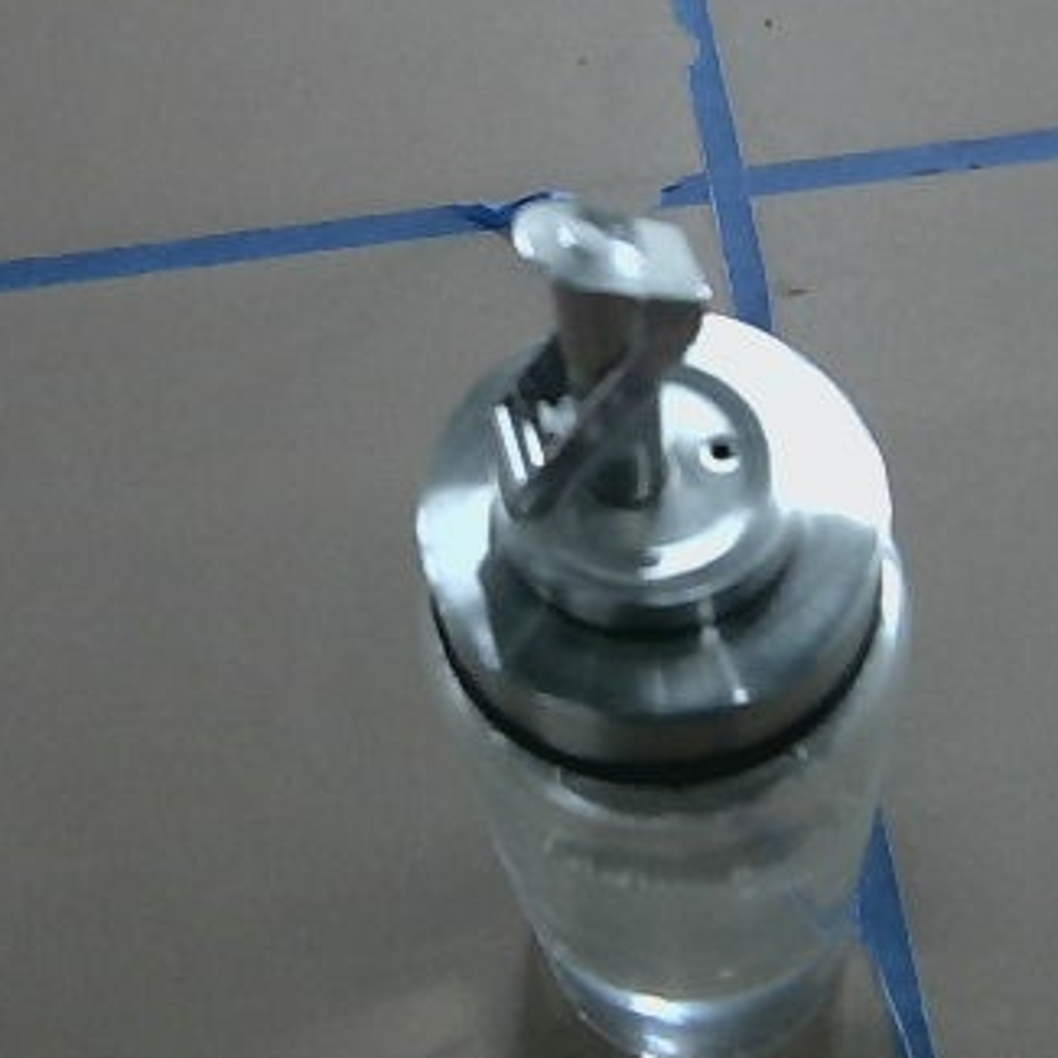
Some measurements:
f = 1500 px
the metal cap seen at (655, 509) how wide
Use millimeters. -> ~50 millimeters.
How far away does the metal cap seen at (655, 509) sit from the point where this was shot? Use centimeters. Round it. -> ~15 centimeters.
